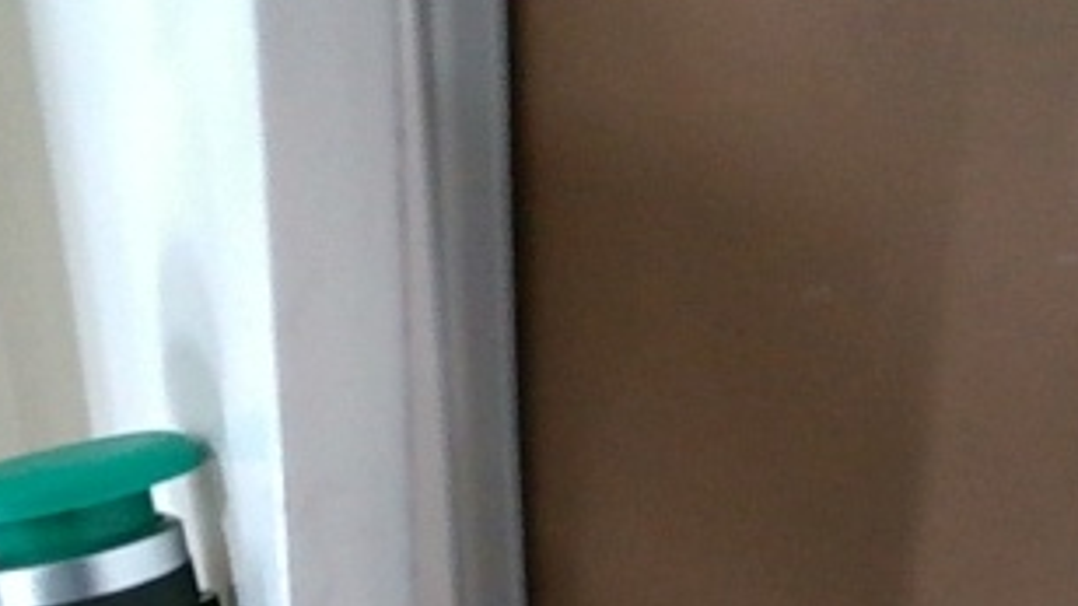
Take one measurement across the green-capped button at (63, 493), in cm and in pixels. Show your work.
Real size ≈ 1.5 cm
Endpoints: (54, 451), (77, 554)
Size in pixels = √((77 − 54)² + (554 − 451)²) = 106 px
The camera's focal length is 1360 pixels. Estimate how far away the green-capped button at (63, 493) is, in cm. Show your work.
Distance = focal length × real size ÷ size in pixels = 1360 × 1.5 ÷ 106 = 19.2 cm
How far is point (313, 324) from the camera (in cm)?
12.5
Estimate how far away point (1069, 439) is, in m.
0.154
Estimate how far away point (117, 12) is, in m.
0.213
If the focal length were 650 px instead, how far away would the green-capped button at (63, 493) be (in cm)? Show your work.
Distance = focal length × real size ÷ size in pixels = 650 × 1.5 ÷ 106 = 9.2 cm
